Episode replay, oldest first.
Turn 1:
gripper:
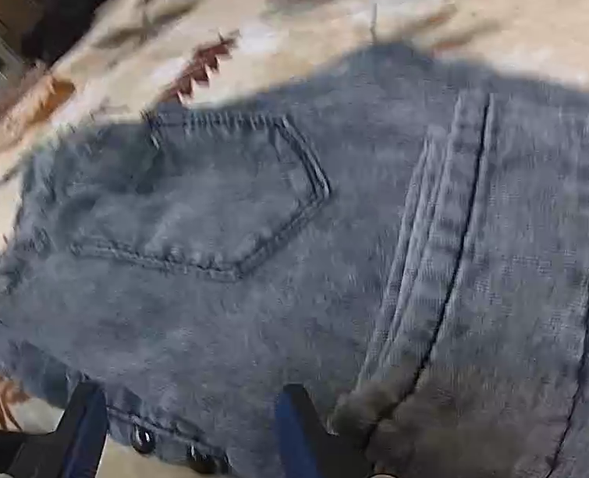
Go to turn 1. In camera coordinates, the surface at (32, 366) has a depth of 23.0 centimeters.
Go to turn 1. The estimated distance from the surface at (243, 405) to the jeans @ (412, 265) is 8.3 centimeters.
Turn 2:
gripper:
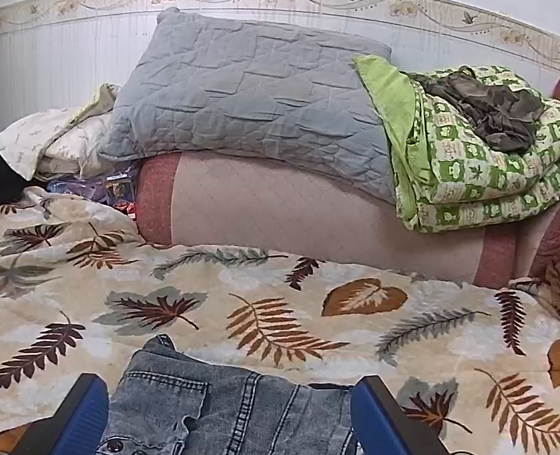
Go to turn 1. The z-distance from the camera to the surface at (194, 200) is 25.2 centimeters.
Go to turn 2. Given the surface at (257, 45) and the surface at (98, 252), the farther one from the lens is the surface at (257, 45).
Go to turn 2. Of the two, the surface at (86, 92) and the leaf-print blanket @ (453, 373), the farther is the surface at (86, 92).
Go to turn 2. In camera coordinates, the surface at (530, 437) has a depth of 39.0 centimeters.
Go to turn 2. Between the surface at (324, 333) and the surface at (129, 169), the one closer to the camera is the surface at (324, 333).
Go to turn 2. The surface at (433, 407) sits 43.8 centimeters from the camera.
